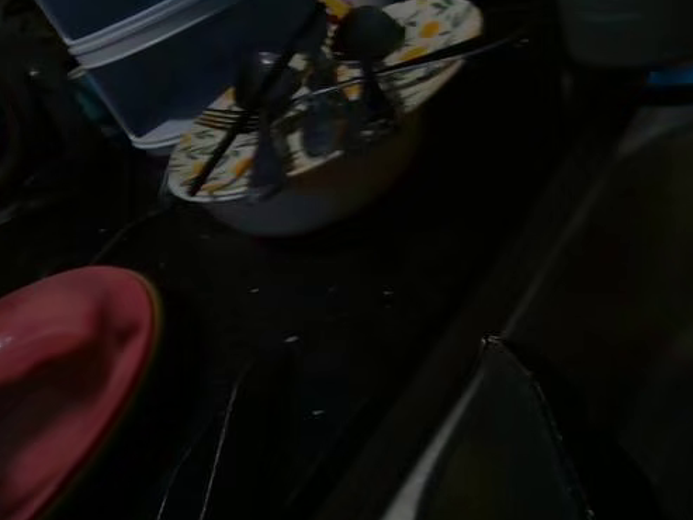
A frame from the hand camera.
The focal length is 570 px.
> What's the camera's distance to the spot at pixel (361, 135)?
22.7 centimetres.
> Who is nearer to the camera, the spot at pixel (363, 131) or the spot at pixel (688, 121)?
The spot at pixel (363, 131).
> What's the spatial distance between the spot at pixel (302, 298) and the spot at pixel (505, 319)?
9.3 centimetres.
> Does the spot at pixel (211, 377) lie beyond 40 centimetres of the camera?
No.
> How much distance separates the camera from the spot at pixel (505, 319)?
25.1 centimetres.
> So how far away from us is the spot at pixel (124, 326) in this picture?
27.3 centimetres.
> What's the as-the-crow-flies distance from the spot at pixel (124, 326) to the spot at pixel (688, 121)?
31.8 centimetres.
